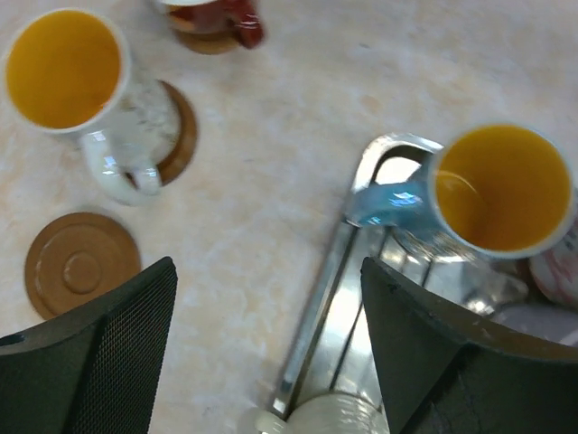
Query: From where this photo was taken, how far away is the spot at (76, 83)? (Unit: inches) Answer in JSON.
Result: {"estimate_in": 11.5}
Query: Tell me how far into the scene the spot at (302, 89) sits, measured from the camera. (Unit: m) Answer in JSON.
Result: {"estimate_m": 0.373}
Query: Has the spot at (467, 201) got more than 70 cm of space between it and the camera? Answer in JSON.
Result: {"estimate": false}
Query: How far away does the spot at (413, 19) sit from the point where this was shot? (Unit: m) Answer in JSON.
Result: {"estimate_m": 0.379}
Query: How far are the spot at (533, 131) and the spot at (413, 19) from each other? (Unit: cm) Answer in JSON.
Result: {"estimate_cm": 19.7}
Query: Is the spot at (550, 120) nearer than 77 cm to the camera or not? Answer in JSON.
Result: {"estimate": true}
